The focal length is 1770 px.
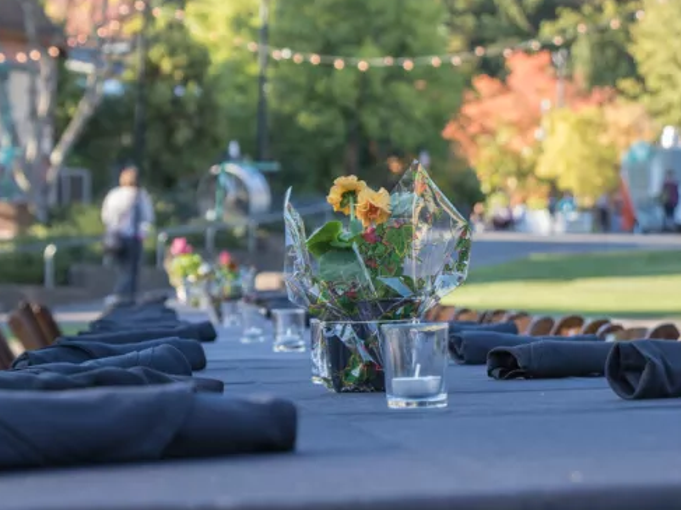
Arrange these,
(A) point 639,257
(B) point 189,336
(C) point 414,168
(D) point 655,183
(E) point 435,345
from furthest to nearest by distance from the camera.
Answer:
(D) point 655,183
(A) point 639,257
(B) point 189,336
(C) point 414,168
(E) point 435,345

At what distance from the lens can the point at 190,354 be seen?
17.0 ft

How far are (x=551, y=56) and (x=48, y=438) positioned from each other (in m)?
77.6

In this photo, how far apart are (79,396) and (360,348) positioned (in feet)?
5.83

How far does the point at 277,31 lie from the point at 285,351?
4301cm

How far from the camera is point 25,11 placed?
3312 cm

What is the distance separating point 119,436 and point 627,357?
1593 millimetres

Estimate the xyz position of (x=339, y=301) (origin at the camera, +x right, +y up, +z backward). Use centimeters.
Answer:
(0, -11, -440)

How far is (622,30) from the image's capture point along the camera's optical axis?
2973 inches

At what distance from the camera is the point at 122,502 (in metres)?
2.22

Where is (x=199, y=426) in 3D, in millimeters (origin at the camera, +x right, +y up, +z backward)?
(-216, -263, -2715)

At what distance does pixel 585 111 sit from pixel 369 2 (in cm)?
2030

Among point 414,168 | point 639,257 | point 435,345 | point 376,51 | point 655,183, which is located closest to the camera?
point 435,345

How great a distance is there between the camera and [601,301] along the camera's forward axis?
2521 centimetres

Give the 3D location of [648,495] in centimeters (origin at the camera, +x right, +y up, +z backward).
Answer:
(39, -31, -226)

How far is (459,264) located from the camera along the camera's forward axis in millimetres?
4478

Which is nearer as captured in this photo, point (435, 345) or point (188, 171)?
point (435, 345)

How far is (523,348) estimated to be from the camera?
4.66 metres

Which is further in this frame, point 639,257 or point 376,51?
point 376,51

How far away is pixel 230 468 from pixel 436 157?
51130mm

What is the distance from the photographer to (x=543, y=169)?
226 feet

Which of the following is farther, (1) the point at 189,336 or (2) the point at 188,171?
(2) the point at 188,171

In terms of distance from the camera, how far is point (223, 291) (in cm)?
1062
